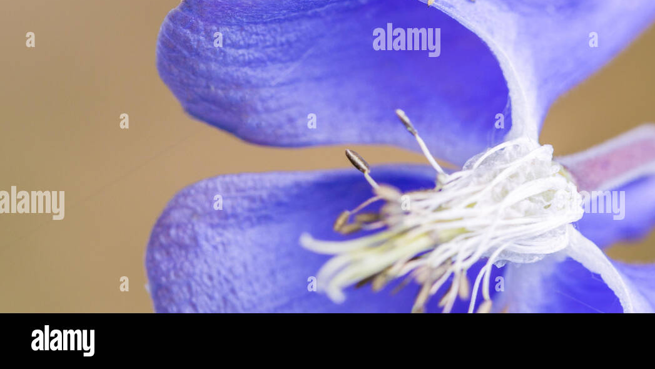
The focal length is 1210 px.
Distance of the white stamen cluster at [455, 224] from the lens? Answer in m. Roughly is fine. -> Approx. 0.06 m
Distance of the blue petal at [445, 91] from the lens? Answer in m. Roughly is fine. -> Approx. 0.07 m
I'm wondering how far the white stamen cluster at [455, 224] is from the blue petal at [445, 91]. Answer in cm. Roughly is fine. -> Approx. 1 cm
